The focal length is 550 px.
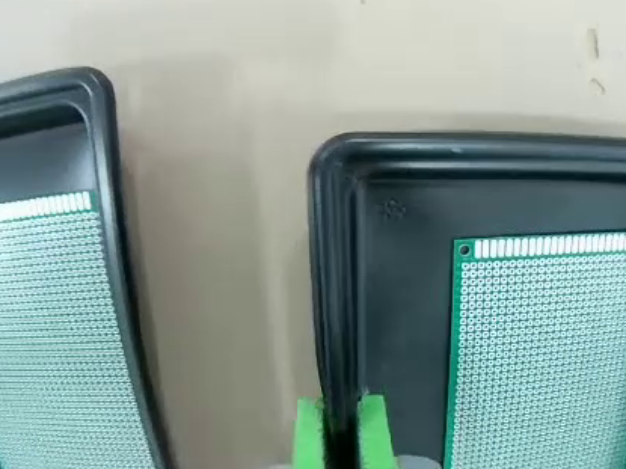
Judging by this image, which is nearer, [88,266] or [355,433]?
[355,433]

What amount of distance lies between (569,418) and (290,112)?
0.139 metres

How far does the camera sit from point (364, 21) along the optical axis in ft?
0.484

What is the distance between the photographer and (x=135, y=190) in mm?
160

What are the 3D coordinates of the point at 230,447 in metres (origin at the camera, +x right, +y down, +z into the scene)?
(-0.030, 0.073, 0.178)

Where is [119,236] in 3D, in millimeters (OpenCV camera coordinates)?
(-48, 0, 131)

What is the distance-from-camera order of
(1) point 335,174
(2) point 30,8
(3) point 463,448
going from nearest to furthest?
(1) point 335,174
(2) point 30,8
(3) point 463,448

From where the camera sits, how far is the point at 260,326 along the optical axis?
168 mm

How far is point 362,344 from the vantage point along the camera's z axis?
0.532 feet

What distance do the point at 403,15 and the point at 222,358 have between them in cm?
11.8

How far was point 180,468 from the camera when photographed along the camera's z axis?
181 mm

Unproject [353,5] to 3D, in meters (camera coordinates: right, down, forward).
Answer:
(0.011, -0.066, 0.147)

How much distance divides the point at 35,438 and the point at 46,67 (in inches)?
5.27

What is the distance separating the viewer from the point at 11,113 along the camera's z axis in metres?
0.128

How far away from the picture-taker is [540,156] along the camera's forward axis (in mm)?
126

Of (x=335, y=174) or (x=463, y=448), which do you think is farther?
(x=463, y=448)

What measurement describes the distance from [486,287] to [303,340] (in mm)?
59

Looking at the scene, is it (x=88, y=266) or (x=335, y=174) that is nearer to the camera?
(x=335, y=174)

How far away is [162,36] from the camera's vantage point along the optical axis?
0.491 ft

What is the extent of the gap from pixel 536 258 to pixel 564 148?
0.043 meters

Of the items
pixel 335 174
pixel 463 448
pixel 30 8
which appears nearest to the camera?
pixel 335 174

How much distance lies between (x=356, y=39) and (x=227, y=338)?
99 mm

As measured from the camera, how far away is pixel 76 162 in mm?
157
